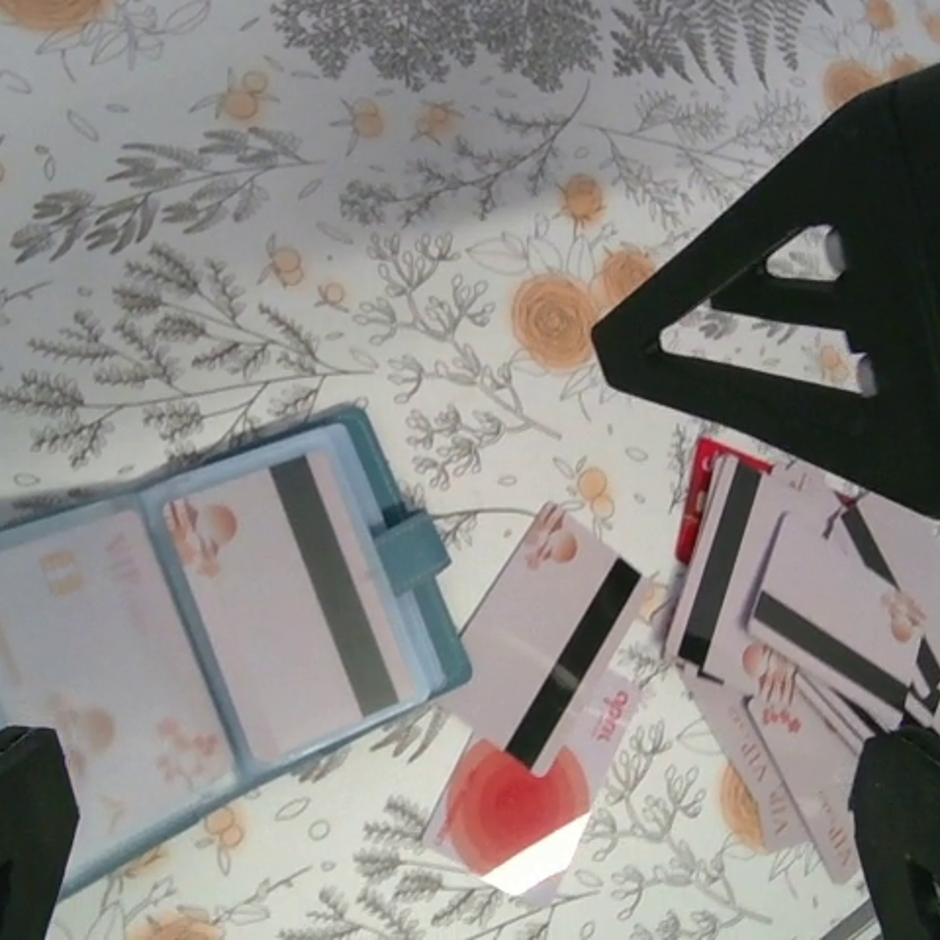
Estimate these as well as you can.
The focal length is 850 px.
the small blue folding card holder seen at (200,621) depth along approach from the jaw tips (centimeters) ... 14.4
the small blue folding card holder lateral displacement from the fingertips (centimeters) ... 8.1 left
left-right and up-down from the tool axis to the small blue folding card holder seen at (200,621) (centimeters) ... 8.1 left / 8.2 down
